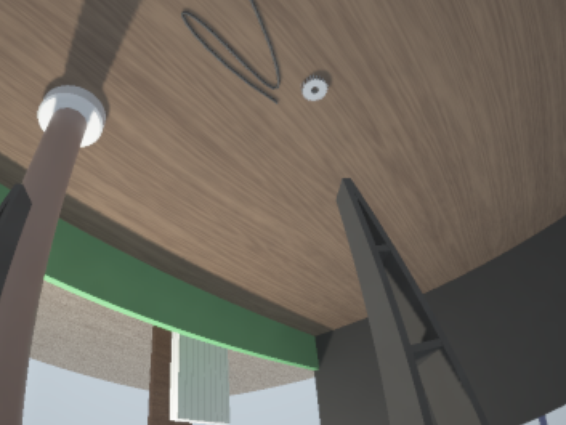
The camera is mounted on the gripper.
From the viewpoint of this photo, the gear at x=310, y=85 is 0.43 m away.
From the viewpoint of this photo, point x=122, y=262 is 0.67 m away.
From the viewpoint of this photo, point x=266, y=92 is 0.44 m away.
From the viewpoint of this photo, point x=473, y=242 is 0.87 m away.
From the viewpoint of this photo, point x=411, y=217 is 0.72 m away.
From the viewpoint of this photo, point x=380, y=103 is 0.48 m away.
